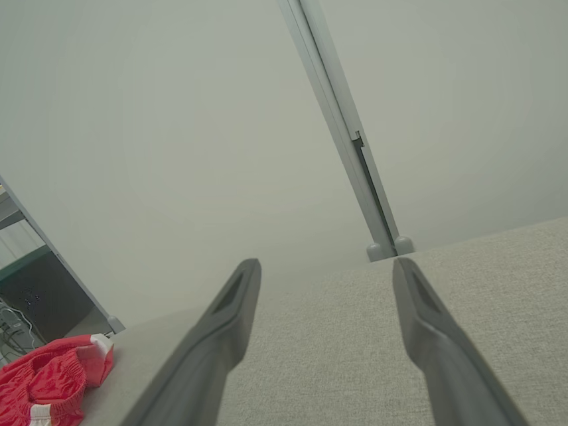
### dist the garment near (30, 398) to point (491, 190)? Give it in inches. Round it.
about 32 in

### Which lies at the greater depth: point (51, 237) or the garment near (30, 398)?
point (51, 237)

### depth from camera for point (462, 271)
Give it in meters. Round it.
about 0.33 m

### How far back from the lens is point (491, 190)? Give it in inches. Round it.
about 25 in

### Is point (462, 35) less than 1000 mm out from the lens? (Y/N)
Y

